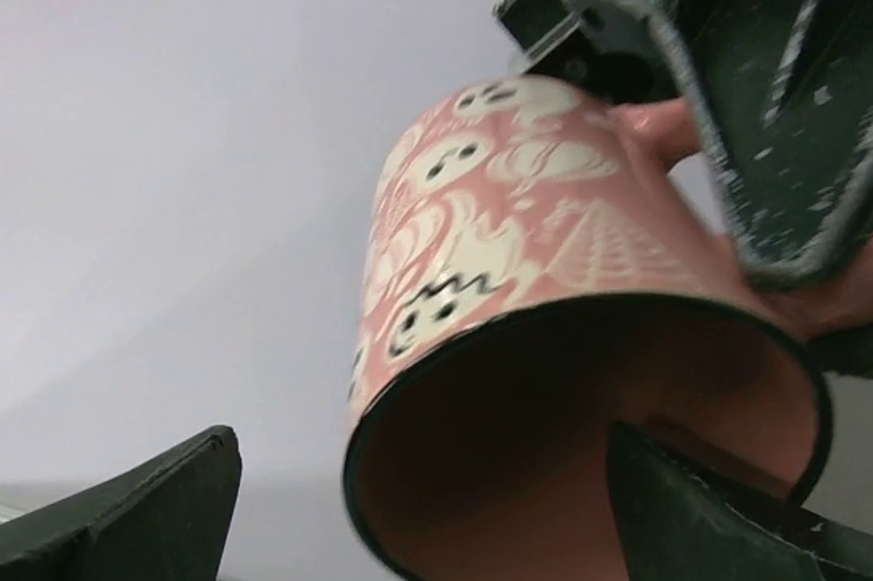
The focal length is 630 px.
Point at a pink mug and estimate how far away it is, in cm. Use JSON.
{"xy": [553, 298], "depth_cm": 9.2}
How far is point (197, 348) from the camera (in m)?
0.68
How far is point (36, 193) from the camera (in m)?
0.65
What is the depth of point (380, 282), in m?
0.12
